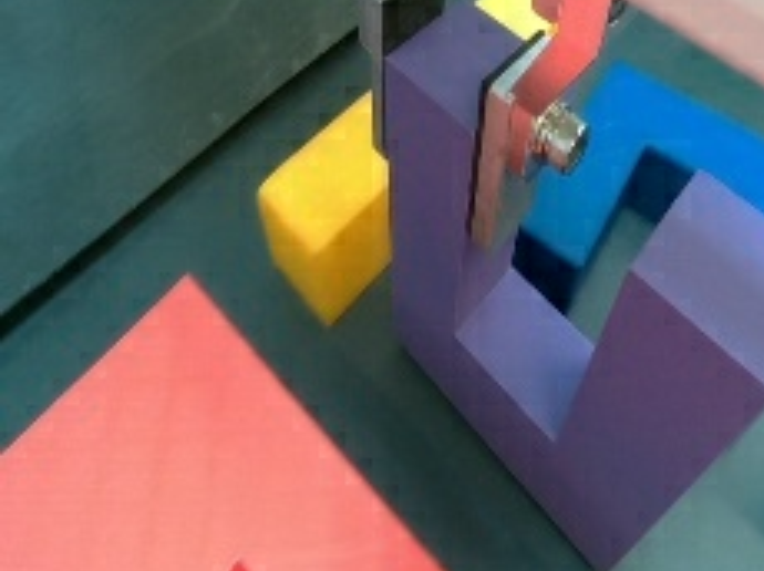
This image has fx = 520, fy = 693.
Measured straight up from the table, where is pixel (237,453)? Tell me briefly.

Measured up from the table, pixel (237,453) is at 5.5 cm.

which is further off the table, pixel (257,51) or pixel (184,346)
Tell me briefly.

Of pixel (257,51) and pixel (184,346), pixel (184,346) is higher.

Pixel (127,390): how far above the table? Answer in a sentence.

Relative to the table, the height of pixel (127,390) is 5.5 cm.

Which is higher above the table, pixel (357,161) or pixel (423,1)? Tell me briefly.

Of pixel (357,161) and pixel (423,1), pixel (423,1) is higher.

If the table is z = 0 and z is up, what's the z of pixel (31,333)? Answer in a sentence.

Relative to the table, the height of pixel (31,333) is 0.0 cm.

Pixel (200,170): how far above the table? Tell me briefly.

Measured up from the table, pixel (200,170) is at 0.0 cm.

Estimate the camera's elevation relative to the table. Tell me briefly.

The camera is 18.5 cm above the table.

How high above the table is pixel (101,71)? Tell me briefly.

Measured up from the table, pixel (101,71) is at 4.2 cm.

